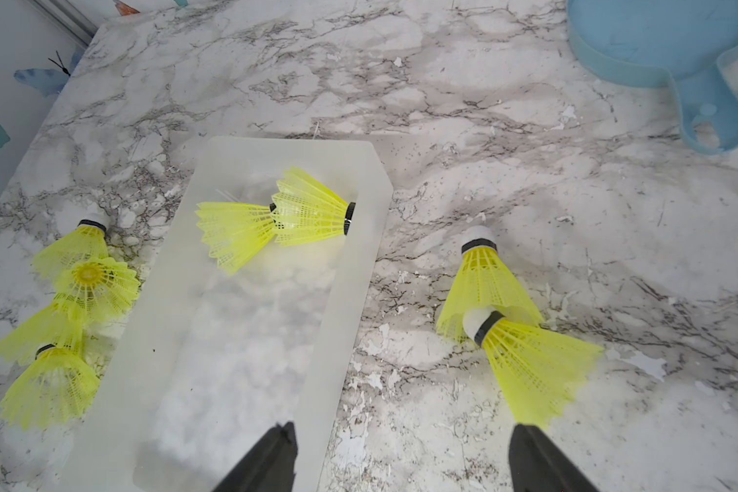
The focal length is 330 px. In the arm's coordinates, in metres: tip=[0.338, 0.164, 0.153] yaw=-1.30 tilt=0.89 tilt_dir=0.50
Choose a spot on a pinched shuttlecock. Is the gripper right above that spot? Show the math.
Pinched shuttlecock: at (486, 284)
Where the gripper would land: (449, 425)
Error right in the picture ≈ 0.032 m
Error up in the picture ≈ 0.075 m
Picture right, in the arm's axes = (cos(yaw), sin(yaw)) = (cos(-1.30), sin(-1.30)) = (0.267, -0.964)
Picture up, in the arm's axes = (-sin(yaw), cos(yaw)) = (0.964, 0.267)
Move = error right * picture right + error up * picture up = 0.032 * (0.267, -0.964) + 0.075 * (0.964, 0.267) = (0.081, -0.011) m
Goal = tip + move = (0.338, 0.164) + (0.081, -0.011) = (0.419, 0.153) m
Length of the move = sqrt(0.081^2 + (-0.011)^2) = 0.082 m
Lined up (within 0.02 m)? 0.082 >= 0.02, so no
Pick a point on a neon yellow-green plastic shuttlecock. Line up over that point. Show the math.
Neon yellow-green plastic shuttlecock: at (50, 396)
Where the gripper would land: (449, 425)
Error right in the picture ≈ -0.361 m
Error up in the picture ≈ 0.015 m
Picture right, in the arm's axes = (cos(yaw), sin(yaw)) = (cos(-1.30), sin(-1.30)) = (0.267, -0.964)
Picture up, in the arm's axes = (-sin(yaw), cos(yaw)) = (0.964, 0.267)
Move = error right * picture right + error up * picture up = -0.361 * (0.267, -0.964) + 0.015 * (0.964, 0.267) = (-0.082, 0.352) m
Goal = tip + move = (0.338, 0.164) + (-0.082, 0.352) = (0.256, 0.516) m
Length of the move = sqrt((-0.082)^2 + 0.352^2) = 0.361 m
Lined up before the move (within 0.02 m)? 0.361 >= 0.02, so no
